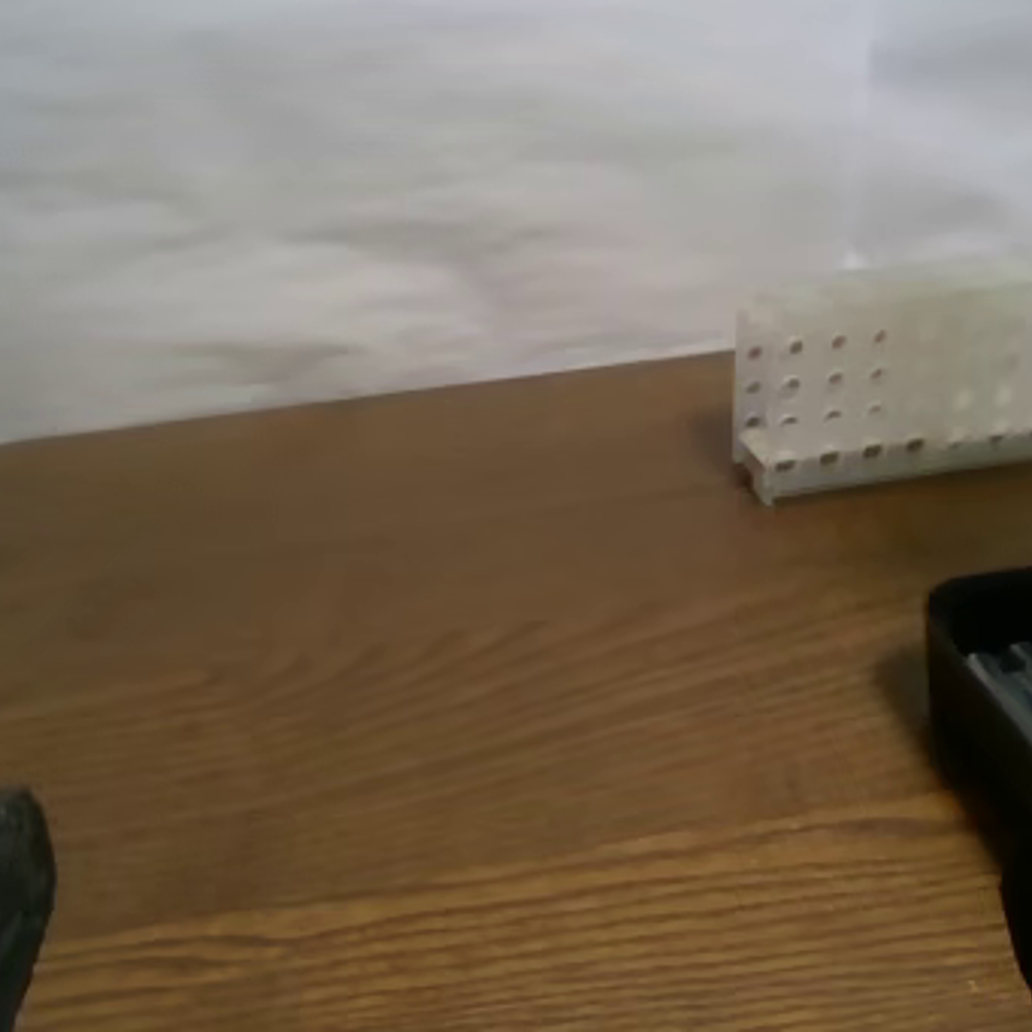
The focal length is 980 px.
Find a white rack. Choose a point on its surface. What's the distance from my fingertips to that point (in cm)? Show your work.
Where the fingertips would meet: pixel (525, 850), depth ≈ 9.7 cm
White rack: pixel (924, 382), depth ≈ 46.7 cm
Forward = object depth - fingertip depth = 46.7 - 9.7 = 37.0 cm
Right of the fingertips ≈ 19.1 cm
Down from the fingertips ≈ -8.6 cm
Straight-line distance = √(forward² + right² + down²) = √(37.0² + 19.1² + (-8.6)²) = 42.5 cm
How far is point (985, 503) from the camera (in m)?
0.46
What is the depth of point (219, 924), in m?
0.29
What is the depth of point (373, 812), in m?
0.33
